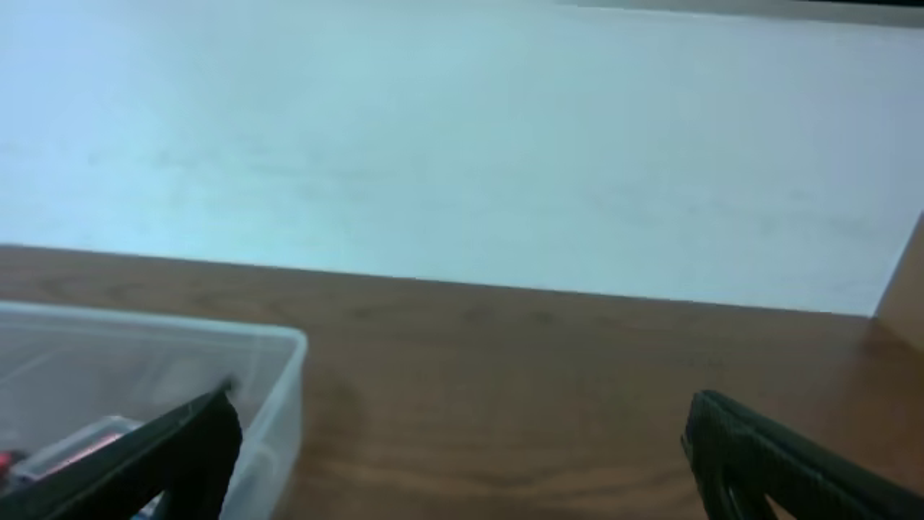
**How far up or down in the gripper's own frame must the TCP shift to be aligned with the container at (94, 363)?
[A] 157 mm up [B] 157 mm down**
B

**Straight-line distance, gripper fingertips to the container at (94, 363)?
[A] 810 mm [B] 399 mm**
B

